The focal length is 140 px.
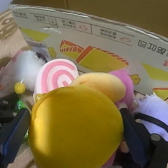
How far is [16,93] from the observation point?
0.18m

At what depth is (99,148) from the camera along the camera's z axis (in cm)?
9.1

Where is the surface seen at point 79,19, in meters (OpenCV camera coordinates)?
(-0.004, -0.062, 0.122)

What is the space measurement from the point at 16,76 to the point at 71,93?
12.0 centimetres

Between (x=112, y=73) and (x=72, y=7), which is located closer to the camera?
(x=112, y=73)

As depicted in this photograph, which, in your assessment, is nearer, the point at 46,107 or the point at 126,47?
the point at 46,107

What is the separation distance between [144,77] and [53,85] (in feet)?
0.36

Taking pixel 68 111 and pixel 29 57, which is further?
pixel 29 57

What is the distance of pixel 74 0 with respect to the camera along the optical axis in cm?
25.4

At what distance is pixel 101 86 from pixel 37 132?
62 mm

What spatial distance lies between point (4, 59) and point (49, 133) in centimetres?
21.2

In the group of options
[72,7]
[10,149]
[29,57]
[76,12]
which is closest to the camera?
[10,149]

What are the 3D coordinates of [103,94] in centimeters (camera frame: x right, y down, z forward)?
(1.5, 0.8, 10.3)

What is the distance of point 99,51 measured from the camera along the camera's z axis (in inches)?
6.06

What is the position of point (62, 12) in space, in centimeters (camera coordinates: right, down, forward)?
(-2.0, -7.0, 12.0)

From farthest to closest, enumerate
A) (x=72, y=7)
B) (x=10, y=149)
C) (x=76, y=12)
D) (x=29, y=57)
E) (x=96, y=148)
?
(x=72, y=7)
(x=29, y=57)
(x=76, y=12)
(x=96, y=148)
(x=10, y=149)

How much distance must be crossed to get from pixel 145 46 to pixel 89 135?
0.09 meters

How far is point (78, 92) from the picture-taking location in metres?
0.10

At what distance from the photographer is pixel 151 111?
135mm

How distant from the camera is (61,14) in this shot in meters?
0.12

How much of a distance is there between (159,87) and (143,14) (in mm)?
148

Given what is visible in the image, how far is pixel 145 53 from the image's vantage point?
12.4 cm

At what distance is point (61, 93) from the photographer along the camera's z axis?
98mm
